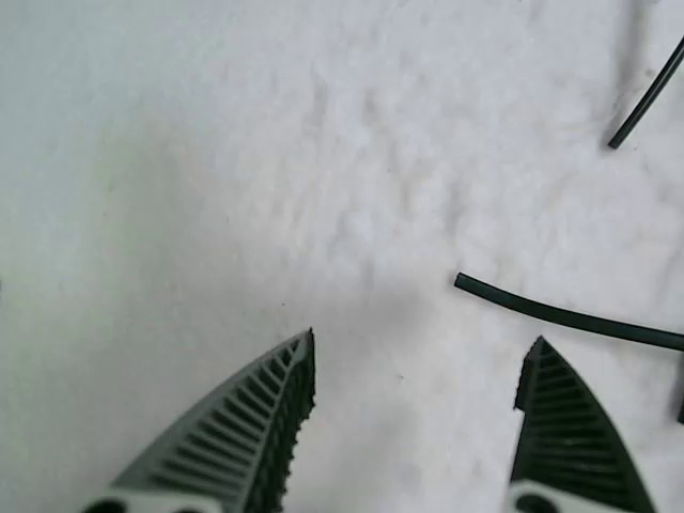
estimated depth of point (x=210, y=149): 17cm
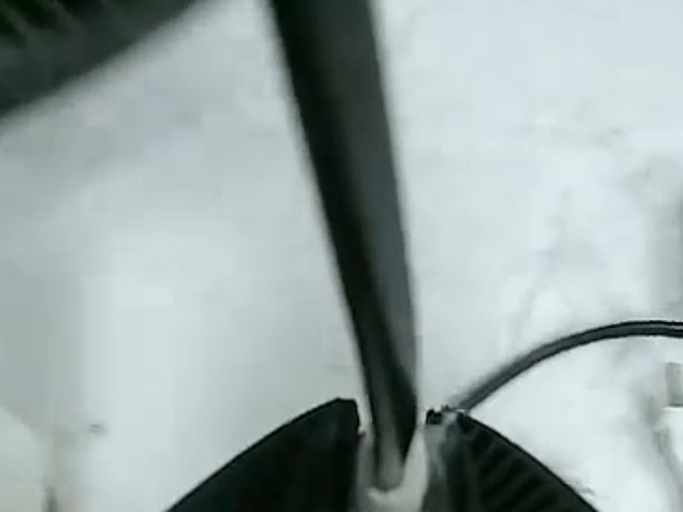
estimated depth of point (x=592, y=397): 25cm
